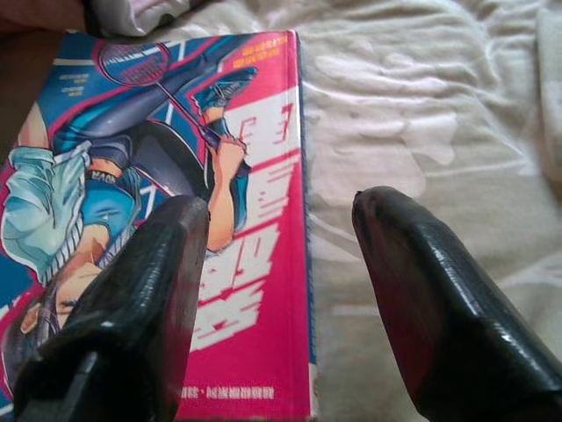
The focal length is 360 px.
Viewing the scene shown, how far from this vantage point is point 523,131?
16.0cm

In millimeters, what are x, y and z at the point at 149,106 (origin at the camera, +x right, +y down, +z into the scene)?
(-70, -57, 195)

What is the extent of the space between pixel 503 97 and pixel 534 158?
0.041 meters

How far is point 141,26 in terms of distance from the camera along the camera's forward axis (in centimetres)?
23.4

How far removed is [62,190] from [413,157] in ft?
0.544

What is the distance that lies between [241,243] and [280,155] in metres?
0.050

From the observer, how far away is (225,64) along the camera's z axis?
0.680 feet

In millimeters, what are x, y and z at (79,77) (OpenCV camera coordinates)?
(-115, -77, 205)

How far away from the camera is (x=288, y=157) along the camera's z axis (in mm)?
169

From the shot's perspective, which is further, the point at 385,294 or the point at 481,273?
the point at 385,294

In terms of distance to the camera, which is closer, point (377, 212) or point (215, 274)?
point (377, 212)

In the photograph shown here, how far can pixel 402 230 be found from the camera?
0.073 metres

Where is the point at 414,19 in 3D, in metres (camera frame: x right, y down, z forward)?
(0.089, -0.120, 0.219)

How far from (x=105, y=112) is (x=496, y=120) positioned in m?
0.203

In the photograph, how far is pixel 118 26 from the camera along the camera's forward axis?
22.8 centimetres

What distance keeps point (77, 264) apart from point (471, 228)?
16.3cm

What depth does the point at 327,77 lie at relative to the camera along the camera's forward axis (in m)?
0.198

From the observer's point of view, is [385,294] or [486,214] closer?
[385,294]

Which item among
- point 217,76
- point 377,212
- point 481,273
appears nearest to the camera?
point 481,273

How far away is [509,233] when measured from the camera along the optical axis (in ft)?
0.439

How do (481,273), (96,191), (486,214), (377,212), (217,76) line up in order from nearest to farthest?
(481,273) < (377,212) < (486,214) < (96,191) < (217,76)

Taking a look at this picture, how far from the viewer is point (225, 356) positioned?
0.124 m

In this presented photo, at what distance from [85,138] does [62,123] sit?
1.8 centimetres
